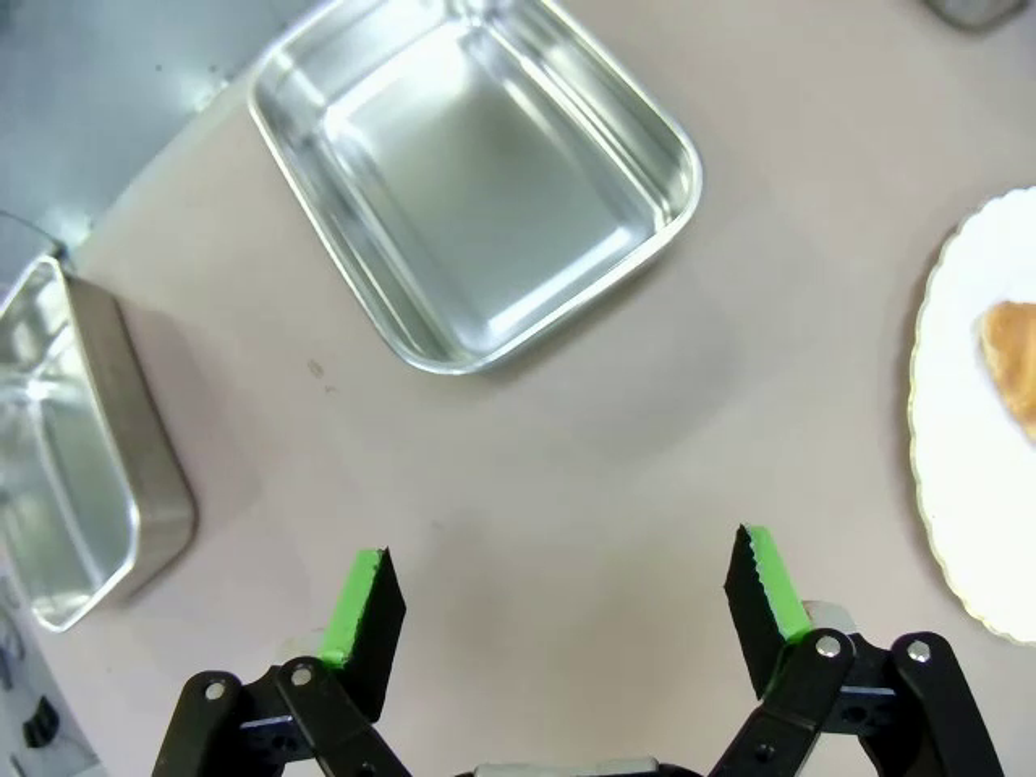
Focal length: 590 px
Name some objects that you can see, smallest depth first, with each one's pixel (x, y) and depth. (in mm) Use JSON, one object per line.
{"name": "white scalloped plate", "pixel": [973, 465], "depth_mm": 199}
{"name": "silver metal tray", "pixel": [476, 174], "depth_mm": 255}
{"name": "silver metal tray", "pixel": [94, 496], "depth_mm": 283}

